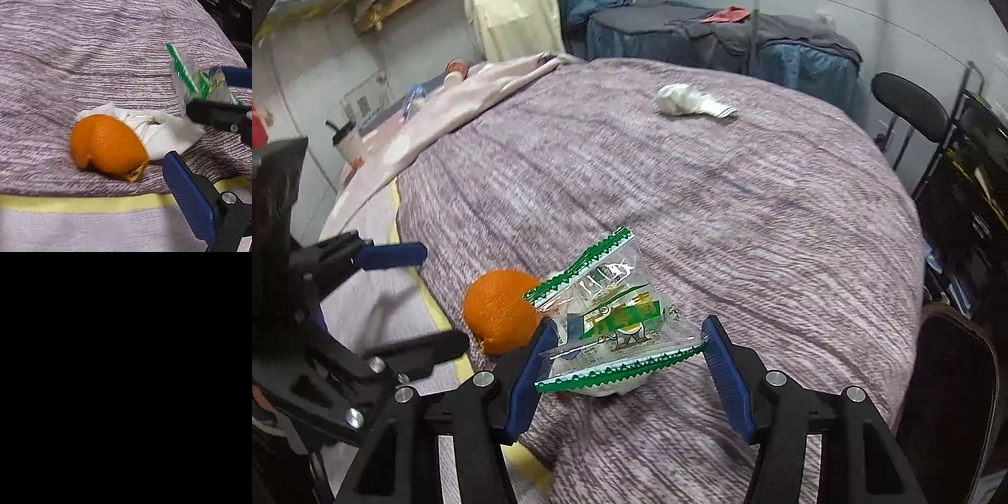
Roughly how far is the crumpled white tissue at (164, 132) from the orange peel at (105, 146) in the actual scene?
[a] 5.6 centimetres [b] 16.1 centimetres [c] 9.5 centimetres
a

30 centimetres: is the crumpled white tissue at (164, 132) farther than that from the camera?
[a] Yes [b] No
b

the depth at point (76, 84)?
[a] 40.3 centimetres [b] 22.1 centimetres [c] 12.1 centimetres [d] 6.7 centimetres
b

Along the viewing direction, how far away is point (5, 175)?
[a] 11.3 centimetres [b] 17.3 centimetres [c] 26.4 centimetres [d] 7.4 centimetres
a

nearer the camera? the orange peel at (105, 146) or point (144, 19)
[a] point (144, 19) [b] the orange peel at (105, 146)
b

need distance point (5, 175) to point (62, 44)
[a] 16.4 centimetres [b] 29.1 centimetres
a

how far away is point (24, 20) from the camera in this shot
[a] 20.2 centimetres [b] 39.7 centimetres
a

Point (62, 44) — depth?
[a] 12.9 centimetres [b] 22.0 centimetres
b

